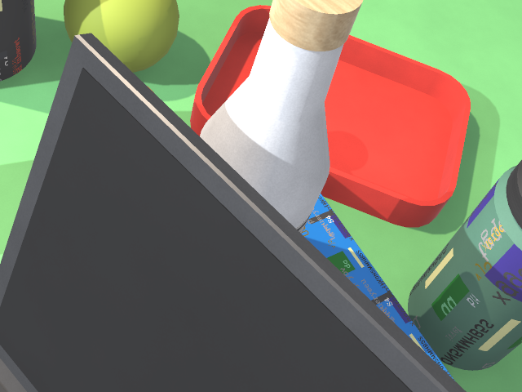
Q: Quick one: depth of the spot at [493, 256] (cm)?
A: About 35.6 cm
Q: Has the spot at [455, 245] got more than 70 cm of space between it and the camera?
A: No
Q: the camera and the spot at [304, 13] less than 40 cm apart?
A: Yes
Q: what depth is the spot at [86, 243] at
Measure in cm.
A: About 29.7 cm
Q: Let me know the depth of the spot at [33, 95]. Measure in cm.
A: About 48.7 cm
Q: For this image, determine the depth of the spot at [365, 11]. Measure in cm.
A: About 61.6 cm
Q: Can you tell how far the spot at [130, 331] is from the camera (cm)?
A: About 29.6 cm
Q: Distance from the spot at [455, 245] to the spot at [304, 13] (cm)?
A: About 19.8 cm
